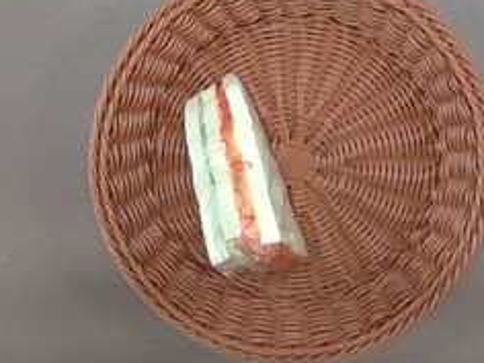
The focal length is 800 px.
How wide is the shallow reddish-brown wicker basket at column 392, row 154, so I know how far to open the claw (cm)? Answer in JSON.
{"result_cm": 29.1}
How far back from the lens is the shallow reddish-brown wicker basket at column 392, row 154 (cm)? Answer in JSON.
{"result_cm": 60.1}
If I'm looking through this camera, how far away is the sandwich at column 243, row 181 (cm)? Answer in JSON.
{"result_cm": 52.6}
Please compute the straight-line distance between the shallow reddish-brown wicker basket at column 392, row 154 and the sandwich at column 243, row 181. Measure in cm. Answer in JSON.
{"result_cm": 13.6}
